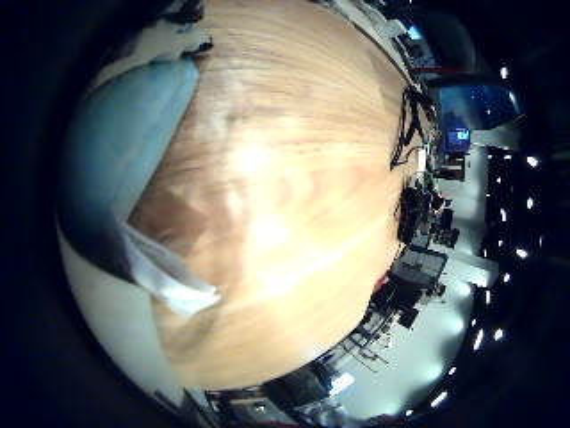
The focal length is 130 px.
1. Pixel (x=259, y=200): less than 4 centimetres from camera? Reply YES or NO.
NO
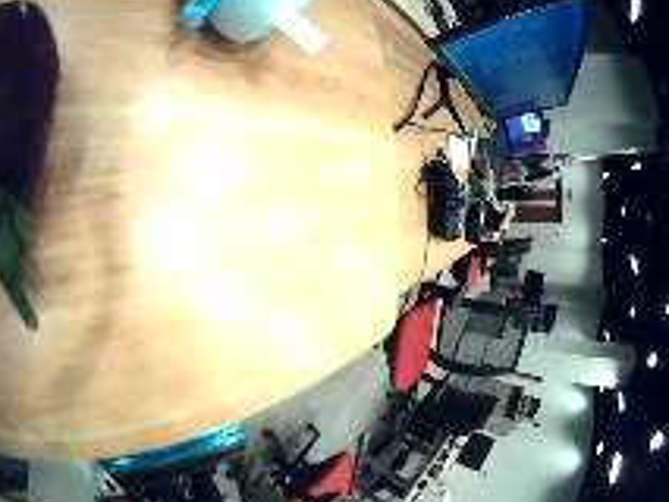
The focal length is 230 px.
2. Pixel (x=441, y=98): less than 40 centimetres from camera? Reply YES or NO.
NO
